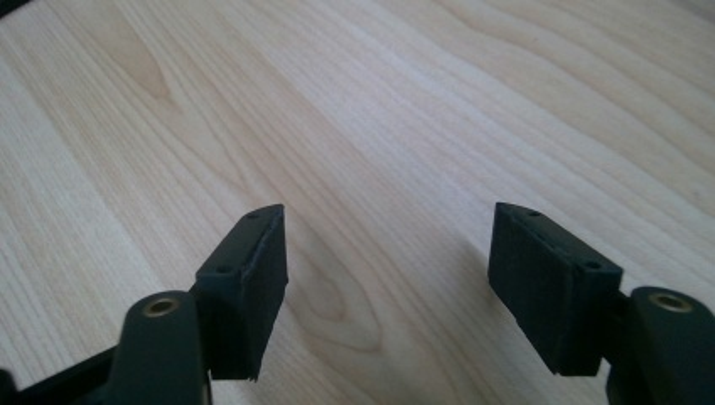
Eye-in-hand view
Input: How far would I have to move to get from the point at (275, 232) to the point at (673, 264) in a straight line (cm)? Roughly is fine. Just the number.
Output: 12
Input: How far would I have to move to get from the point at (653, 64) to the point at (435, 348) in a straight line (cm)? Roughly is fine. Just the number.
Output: 13
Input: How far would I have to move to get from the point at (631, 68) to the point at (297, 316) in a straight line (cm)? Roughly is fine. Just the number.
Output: 15
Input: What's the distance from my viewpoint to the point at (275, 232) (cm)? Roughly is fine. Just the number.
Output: 8
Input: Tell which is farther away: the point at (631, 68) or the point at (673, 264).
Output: point at (631, 68)
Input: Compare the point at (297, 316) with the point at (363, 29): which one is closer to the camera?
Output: point at (297, 316)
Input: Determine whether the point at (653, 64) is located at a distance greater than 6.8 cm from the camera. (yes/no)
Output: Yes
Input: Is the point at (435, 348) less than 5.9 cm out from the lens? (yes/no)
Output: No
